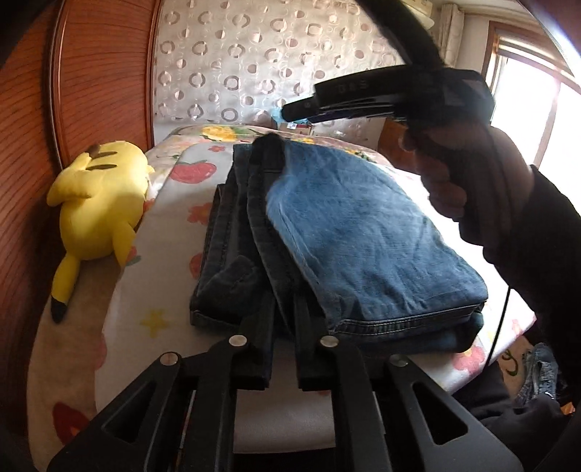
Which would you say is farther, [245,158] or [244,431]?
[245,158]

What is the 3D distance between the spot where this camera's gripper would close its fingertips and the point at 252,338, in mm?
52

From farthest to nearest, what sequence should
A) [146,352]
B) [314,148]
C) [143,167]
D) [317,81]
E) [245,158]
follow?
[317,81]
[143,167]
[314,148]
[245,158]
[146,352]

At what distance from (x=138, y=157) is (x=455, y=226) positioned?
799 millimetres

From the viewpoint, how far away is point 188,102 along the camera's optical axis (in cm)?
157.4

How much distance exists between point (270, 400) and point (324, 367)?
0.086 m

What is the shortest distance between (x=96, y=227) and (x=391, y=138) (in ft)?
7.712

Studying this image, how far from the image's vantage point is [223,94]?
5.236 ft

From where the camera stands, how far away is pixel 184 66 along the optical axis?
132.5cm

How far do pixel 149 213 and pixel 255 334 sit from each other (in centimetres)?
22.0

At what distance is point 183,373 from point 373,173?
0.303 metres

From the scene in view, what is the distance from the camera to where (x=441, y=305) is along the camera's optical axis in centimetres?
15.4

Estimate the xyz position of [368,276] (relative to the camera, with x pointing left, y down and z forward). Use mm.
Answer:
(-64, 24, 164)

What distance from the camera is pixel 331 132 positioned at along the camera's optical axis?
77.29 inches

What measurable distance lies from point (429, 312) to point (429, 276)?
0.049 m

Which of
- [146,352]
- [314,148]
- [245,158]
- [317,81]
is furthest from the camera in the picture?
[317,81]

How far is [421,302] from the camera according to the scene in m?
0.155

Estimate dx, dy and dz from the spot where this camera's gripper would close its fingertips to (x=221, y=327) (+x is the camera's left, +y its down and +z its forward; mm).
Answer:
(43, 22, 13)

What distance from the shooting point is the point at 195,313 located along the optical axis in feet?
0.451

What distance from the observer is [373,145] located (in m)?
2.103

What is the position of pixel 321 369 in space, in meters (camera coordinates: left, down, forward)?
(-0.012, 0.042, 0.067)

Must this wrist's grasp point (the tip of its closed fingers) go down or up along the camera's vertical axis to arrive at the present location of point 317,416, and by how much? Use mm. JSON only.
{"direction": "down", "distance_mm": 81}

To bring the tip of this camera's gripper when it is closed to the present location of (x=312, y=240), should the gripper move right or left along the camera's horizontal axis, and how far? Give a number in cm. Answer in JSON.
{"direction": "right", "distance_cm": 2.2}

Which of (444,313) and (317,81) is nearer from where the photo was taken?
(444,313)

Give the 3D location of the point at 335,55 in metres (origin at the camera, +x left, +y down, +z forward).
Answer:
(-0.448, -1.682, 1.434)

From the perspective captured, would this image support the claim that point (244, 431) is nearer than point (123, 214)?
Yes

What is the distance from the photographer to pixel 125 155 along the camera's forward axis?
0.462m
